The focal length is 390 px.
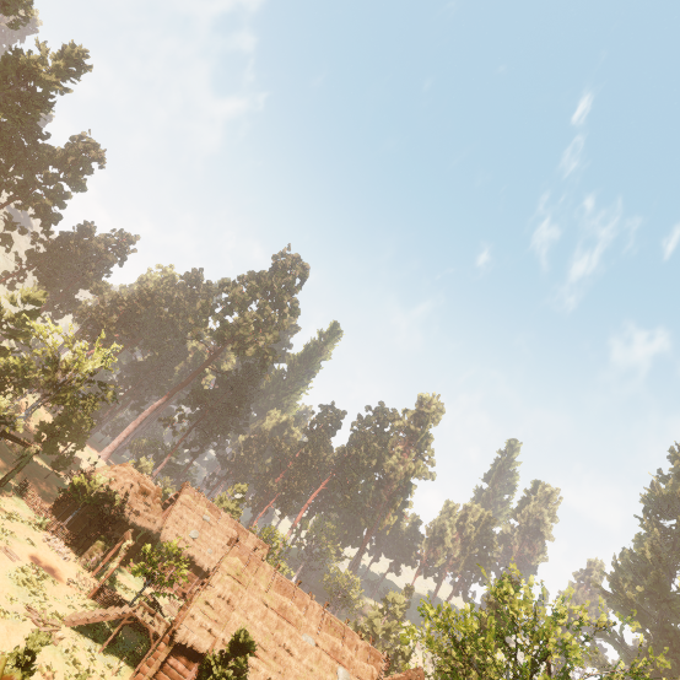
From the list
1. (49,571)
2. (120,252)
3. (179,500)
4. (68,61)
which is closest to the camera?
(49,571)

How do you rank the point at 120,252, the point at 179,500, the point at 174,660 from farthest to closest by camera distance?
1. the point at 120,252
2. the point at 179,500
3. the point at 174,660

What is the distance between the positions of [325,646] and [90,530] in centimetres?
2121

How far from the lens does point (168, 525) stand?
37.9 metres

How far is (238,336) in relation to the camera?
76487 millimetres

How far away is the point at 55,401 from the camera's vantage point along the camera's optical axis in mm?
37218

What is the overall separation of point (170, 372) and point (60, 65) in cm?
5045

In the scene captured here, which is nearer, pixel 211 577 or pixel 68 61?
pixel 211 577

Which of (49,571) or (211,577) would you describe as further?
(49,571)

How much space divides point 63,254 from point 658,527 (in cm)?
12185

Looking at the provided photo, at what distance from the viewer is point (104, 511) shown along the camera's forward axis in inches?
1260

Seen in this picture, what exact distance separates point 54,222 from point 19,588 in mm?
53017

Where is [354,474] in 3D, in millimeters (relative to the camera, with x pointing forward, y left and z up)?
(79572, -2793, -27323)

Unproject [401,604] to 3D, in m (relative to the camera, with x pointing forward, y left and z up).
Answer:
(56.60, -8.92, -38.30)

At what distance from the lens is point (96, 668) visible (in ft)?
63.3

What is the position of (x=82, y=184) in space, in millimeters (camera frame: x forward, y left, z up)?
(57274, 37472, 22570)

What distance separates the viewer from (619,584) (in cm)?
7169

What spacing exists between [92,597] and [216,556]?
16089mm

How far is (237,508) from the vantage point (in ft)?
190

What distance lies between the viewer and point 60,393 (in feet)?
125

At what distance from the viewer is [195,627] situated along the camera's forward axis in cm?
2053

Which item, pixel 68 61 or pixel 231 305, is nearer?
pixel 68 61

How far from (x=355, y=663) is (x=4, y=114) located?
213 feet
